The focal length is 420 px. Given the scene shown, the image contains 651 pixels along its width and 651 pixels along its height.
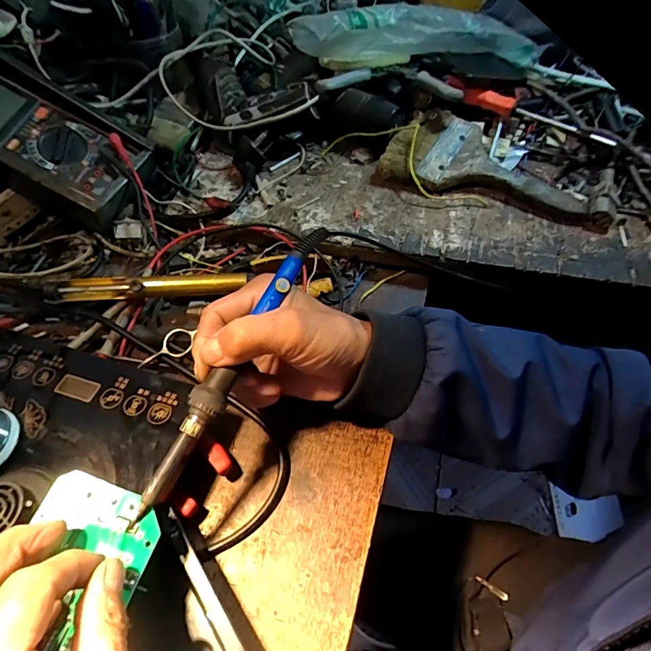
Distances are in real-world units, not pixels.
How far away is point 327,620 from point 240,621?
0.181 ft

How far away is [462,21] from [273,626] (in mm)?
640

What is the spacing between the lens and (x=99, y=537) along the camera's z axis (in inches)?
9.25

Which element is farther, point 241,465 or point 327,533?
point 241,465

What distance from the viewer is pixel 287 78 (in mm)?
546

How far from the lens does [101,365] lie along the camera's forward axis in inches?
12.90

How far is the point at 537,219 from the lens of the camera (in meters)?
0.42

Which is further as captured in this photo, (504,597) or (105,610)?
(504,597)

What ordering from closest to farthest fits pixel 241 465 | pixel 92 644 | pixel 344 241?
pixel 92 644 < pixel 241 465 < pixel 344 241

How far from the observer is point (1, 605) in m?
0.17

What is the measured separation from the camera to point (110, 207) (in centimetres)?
42.8

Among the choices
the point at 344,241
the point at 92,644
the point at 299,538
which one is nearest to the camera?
the point at 92,644

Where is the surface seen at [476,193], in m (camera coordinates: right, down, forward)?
(0.159, -0.139, 0.447)

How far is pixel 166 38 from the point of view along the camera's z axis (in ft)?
1.88

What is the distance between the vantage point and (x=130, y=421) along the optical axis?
0.974 ft

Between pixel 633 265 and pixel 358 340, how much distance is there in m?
0.28

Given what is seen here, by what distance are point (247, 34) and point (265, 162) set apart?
26.9cm

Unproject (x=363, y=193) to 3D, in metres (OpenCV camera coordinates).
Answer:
(0.041, -0.144, 0.460)

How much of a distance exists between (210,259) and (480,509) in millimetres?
613

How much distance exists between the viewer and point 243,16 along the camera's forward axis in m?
0.61

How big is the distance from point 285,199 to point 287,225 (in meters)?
0.04

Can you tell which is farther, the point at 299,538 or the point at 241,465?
the point at 241,465

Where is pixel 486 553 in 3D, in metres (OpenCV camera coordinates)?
(0.195, 0.276, 0.513)
